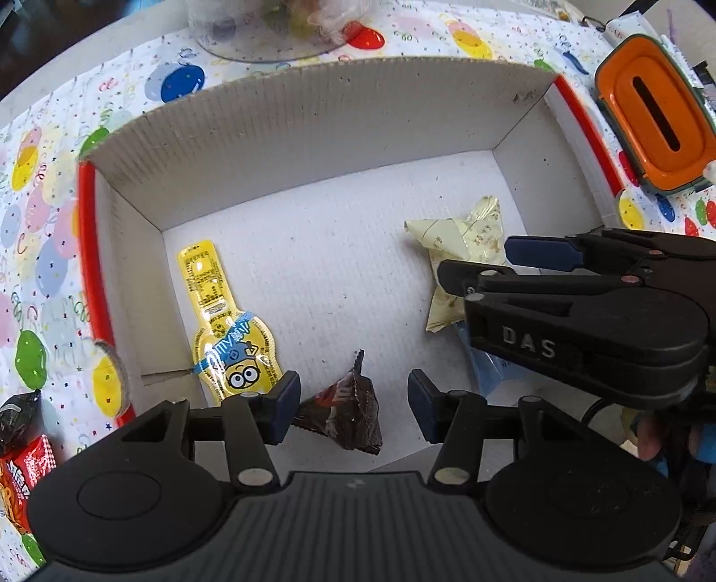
**What's the depth to the cardboard box at (x=313, y=134) (millimetres)? Digits only.**
173

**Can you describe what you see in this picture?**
I see an open cardboard box with red edges holding a few wrappers and small packets, on a colourful balloon-patterned tablecloth, with black gripper parts in the foreground and a second gripper marked DAS at the right.

**what is distance of point (x=392, y=113) to the camera
Give it in millimetres. Digits only.**
175

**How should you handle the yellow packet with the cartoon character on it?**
Grip it gently by its narrow end so that it doesn't get crushed.

**If you measured from the camera, would the brown packet at (x=347, y=414) or point (x=411, y=319) be closer?**
brown packet at (x=347, y=414)

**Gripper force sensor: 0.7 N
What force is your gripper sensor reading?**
My gripper force sensor reads 0.7 N.

